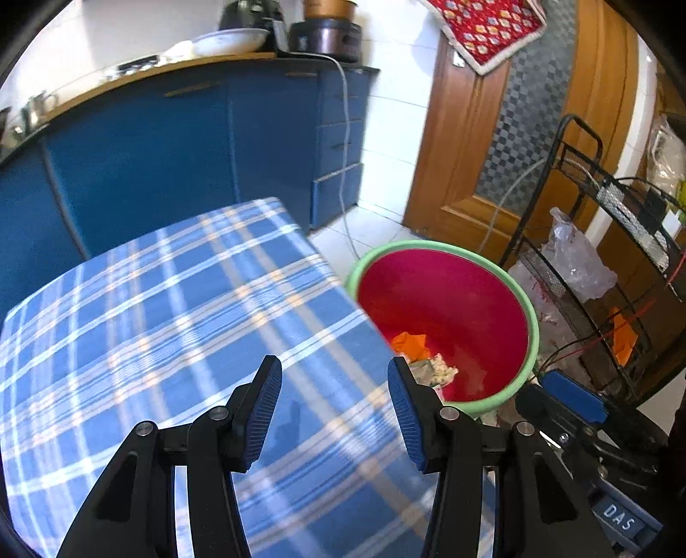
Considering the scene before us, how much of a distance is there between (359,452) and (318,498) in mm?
44

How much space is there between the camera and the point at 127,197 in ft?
1.40

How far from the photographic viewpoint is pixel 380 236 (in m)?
1.28

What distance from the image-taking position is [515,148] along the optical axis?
30.24 inches

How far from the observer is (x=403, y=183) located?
1.22 metres

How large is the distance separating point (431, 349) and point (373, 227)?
948 mm

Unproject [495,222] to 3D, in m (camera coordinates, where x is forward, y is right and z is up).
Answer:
(0.999, 0.711, 0.318)

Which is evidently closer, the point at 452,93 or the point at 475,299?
the point at 475,299

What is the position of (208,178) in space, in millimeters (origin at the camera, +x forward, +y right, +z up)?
(605, -347, 310)

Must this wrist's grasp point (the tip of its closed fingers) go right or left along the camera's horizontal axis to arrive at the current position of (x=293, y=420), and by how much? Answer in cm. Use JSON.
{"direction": "left", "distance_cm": 3.1}

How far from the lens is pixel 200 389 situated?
0.592 feet

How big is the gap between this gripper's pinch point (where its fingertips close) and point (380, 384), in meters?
0.08

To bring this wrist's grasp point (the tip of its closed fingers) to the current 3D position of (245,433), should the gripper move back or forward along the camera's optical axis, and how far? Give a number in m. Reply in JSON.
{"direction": "back", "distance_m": 0.061}

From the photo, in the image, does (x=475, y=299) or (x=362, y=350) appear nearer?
(x=362, y=350)

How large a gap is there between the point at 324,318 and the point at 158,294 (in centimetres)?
18.3

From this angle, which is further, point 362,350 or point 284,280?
point 284,280

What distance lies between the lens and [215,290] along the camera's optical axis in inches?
9.80

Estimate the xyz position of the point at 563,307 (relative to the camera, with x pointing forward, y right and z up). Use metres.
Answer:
(0.341, 0.402, -0.025)

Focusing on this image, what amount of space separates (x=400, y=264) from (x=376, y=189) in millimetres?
1087

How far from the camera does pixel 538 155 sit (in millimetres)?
725

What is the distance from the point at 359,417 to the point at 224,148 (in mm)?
714

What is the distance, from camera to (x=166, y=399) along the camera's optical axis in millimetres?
169

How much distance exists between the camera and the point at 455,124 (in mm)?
833

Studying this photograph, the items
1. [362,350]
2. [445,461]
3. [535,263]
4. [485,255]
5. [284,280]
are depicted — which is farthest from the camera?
[485,255]

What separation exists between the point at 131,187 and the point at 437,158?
1.10m

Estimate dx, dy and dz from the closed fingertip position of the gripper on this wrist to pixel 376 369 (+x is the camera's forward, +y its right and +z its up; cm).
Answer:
(7.3, 3.2, -2.6)

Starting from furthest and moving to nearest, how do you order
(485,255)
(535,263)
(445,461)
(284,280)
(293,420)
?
1. (485,255)
2. (535,263)
3. (284,280)
4. (293,420)
5. (445,461)
